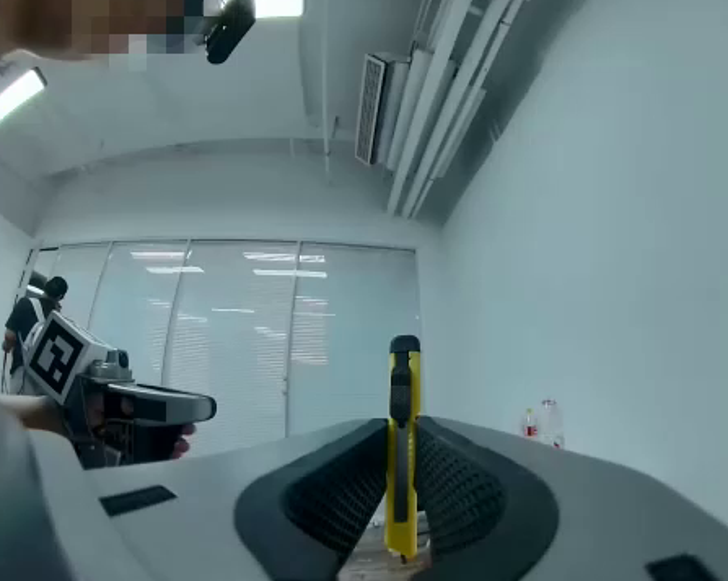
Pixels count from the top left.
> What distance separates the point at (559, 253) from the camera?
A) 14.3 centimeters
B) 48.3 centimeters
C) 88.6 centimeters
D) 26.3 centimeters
C
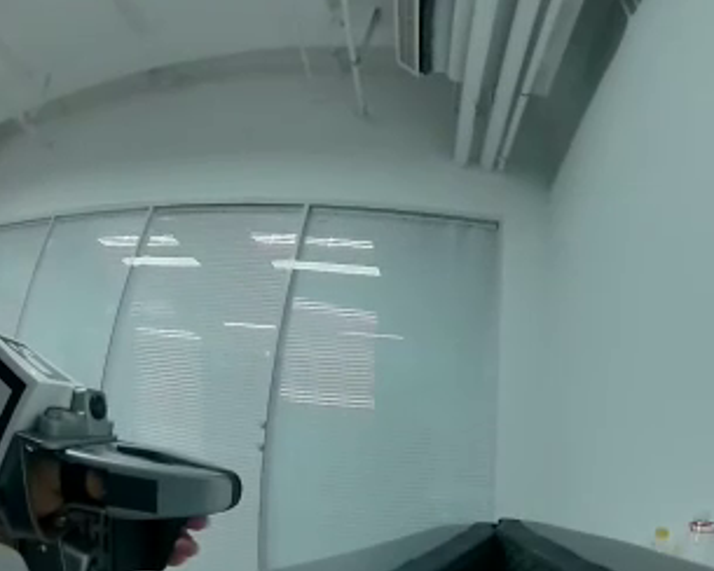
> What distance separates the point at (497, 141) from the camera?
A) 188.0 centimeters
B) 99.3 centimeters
A
